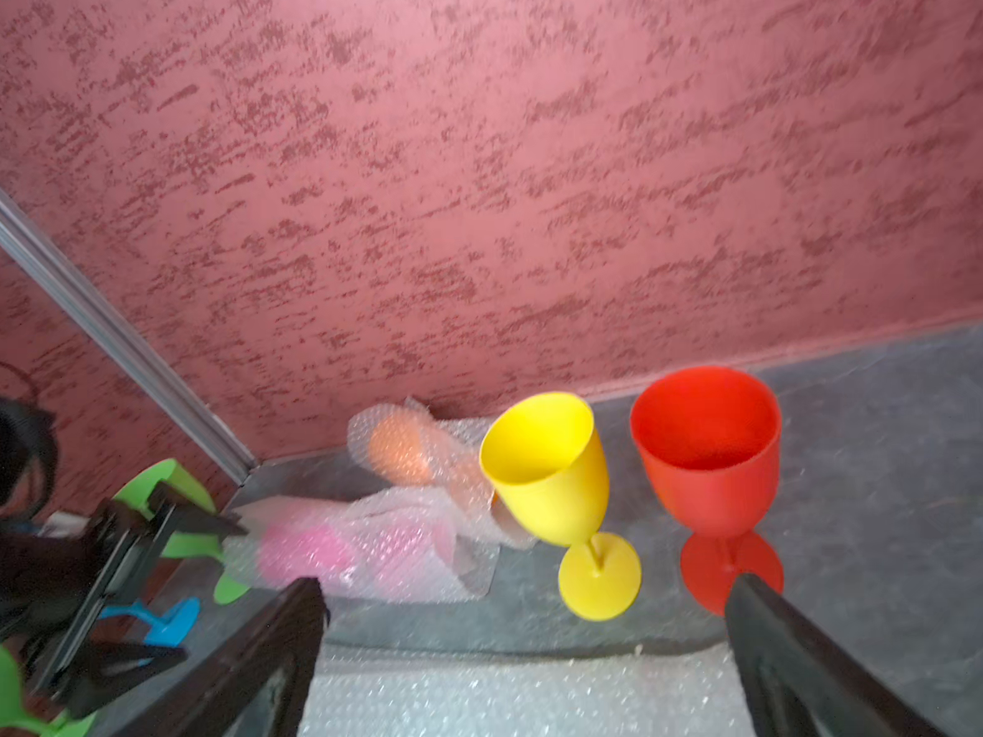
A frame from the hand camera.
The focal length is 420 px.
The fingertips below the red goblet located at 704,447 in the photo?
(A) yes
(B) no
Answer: (A)
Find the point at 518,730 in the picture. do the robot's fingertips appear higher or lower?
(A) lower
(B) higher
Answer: (B)
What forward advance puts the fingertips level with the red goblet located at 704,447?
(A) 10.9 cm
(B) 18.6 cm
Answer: (B)
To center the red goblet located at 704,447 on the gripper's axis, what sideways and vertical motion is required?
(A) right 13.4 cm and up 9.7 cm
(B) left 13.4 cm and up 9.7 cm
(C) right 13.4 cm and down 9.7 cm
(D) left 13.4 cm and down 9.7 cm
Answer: (C)
